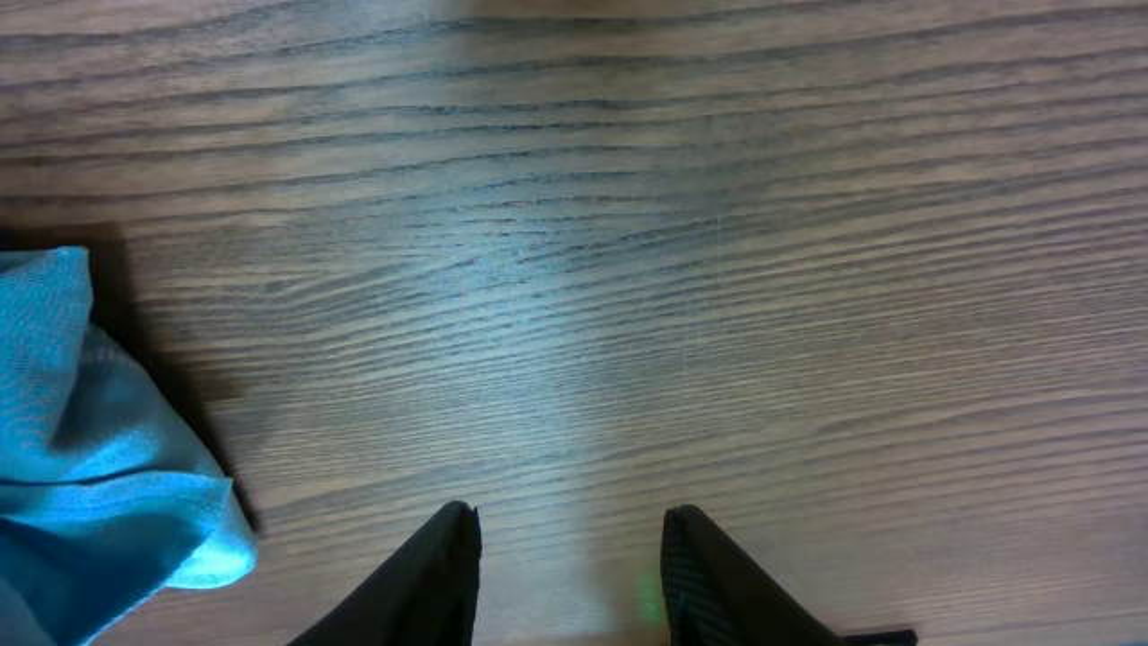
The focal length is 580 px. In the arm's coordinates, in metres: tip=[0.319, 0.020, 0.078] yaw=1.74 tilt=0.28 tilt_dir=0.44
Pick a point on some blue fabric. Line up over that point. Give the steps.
Blue fabric: pixel (121, 519)
Spot straight below the gripper: (546, 248)
Offset right in the image: about -0.137 m
Offset up in the image: about -0.076 m
Image right, in the arm's axes = (cos(yaw), sin(yaw)) = (cos(1.74), sin(1.74)) = (-0.168, 0.986)
Image up, in the arm's axes = (-sin(yaw), cos(yaw)) = (-0.986, -0.168)
Move = offset right * image right + offset up * image up = -0.137 * (-0.168, 0.986) + (-0.076) * (-0.986, -0.168) = (0.098, -0.122) m
New position = tip + move = (0.319, 0.020) + (0.098, -0.122) = (0.417, -0.102) m
Length of the move = sqrt(0.098^2 + (-0.122)^2) = 0.156 m
Already lined up (within 0.02 m)? 0.156 >= 0.02, so no
